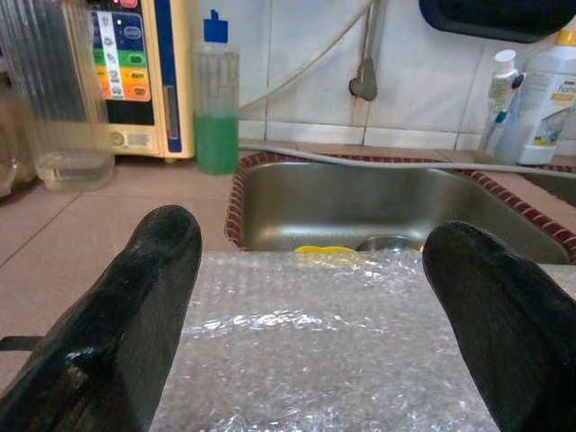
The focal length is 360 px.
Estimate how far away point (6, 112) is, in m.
0.378
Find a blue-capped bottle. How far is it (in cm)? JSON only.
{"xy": [214, 58], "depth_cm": 44.8}
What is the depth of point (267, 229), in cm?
63.4
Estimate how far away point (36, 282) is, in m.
0.290
